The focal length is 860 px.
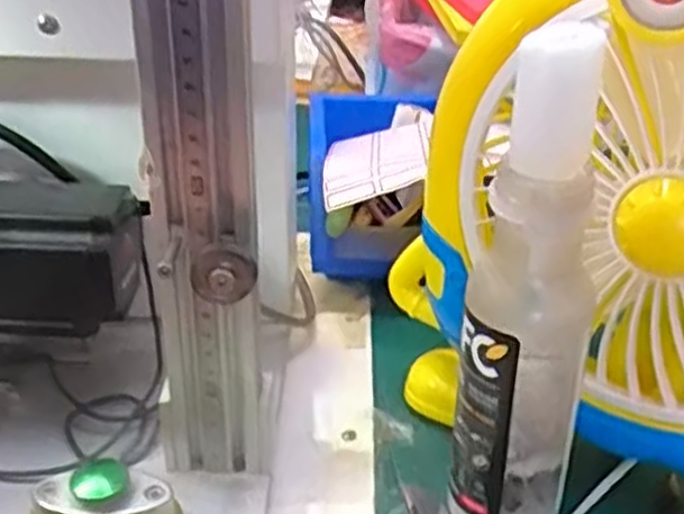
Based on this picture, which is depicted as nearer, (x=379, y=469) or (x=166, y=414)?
(x=166, y=414)

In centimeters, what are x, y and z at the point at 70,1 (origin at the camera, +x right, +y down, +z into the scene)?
(-11.9, -11.1, 37.5)

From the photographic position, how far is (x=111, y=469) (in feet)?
1.199

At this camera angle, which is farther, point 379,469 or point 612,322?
point 379,469

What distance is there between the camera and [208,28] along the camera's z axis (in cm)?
30.2

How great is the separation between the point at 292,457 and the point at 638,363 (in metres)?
0.175

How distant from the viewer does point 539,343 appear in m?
0.340

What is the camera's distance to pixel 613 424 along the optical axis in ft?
1.277

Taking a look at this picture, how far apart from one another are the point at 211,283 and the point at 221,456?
113 mm

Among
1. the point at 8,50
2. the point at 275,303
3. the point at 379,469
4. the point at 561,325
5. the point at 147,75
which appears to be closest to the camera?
the point at 147,75

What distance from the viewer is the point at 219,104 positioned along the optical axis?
31.9 centimetres

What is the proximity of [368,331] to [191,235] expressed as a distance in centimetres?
23.2

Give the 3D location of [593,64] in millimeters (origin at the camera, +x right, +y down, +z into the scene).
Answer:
(90, -69, 306)

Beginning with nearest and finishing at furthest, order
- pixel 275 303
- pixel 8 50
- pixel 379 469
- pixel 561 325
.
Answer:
pixel 561 325, pixel 8 50, pixel 379 469, pixel 275 303

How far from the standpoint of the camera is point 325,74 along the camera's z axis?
0.920 m

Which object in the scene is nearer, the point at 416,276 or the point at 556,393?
the point at 556,393

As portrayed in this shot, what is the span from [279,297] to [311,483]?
12.2cm

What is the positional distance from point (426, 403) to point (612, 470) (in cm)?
10.2

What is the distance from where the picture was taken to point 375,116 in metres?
0.682

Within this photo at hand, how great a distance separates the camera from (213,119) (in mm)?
319

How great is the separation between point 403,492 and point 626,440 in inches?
4.29

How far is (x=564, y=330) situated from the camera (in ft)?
1.126

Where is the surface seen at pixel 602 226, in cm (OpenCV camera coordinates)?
(11.0, -1.3, 36.3)
